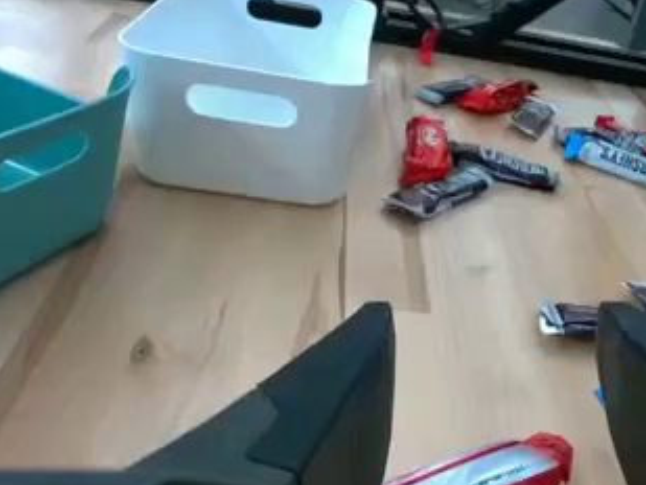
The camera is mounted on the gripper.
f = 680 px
- Which is the more distant of point 214,197 and point 563,475?
- Point 214,197, it's more distant.
- Which lies at the greater depth: point 498,74 or point 634,440?
- Point 498,74, by depth.
- I'd like the distance from the camera to point 113,368. A rough figure will do.
- Estimated at 11 inches.
- Does point 341,258 fall at a range of less than 6 inches from the camera?
- No
- Estimate the distance that separates point 498,74 and point 214,197. A rough figure will do.
- approx 15 inches
- Estimate the distance between the camera and point 356,335. A rough figure will do.
- It's about 4 inches away.
